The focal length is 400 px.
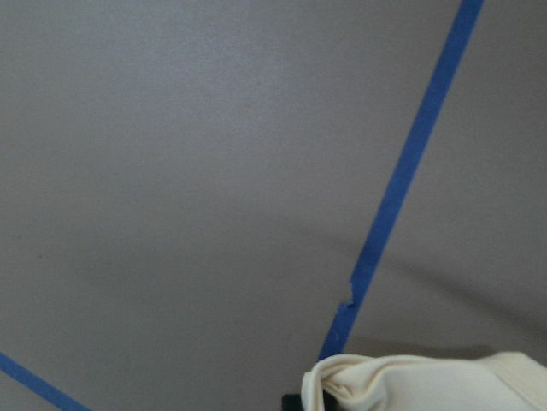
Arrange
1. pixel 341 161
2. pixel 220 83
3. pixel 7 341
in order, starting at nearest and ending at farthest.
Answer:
pixel 341 161 < pixel 220 83 < pixel 7 341

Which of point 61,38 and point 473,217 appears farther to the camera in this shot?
point 61,38

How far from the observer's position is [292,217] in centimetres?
20.1

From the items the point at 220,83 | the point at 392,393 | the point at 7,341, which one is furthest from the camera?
the point at 7,341

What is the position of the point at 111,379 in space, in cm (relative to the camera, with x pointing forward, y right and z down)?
(23.1, -9.5, 10.3)

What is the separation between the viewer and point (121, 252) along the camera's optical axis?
233mm

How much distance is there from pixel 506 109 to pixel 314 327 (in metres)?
0.139

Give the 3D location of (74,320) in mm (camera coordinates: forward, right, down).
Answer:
(240, -121, 71)

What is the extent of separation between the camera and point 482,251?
0.179 meters

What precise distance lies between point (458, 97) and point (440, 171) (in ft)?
0.123

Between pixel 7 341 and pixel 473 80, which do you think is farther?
pixel 7 341

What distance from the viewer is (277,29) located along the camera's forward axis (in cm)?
21.3

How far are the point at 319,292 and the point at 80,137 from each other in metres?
0.173

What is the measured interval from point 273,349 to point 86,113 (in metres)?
0.180

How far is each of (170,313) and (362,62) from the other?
0.560 ft

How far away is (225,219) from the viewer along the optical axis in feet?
0.698

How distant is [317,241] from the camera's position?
19.7 cm

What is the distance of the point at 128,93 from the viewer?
0.237 m

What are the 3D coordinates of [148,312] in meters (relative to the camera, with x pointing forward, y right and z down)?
(0.226, -0.072, 0.062)

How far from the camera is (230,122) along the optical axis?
21.7 centimetres

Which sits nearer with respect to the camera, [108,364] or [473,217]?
[473,217]

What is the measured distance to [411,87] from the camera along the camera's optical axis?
0.195 meters

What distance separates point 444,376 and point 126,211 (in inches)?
7.29
